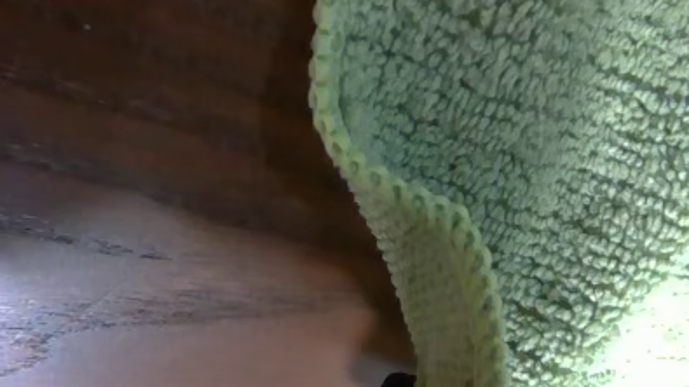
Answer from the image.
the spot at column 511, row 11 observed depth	0.08 m
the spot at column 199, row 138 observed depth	0.07 m
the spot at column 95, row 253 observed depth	0.08 m
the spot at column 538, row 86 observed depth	0.09 m
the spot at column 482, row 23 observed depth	0.08 m
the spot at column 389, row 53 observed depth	0.07 m
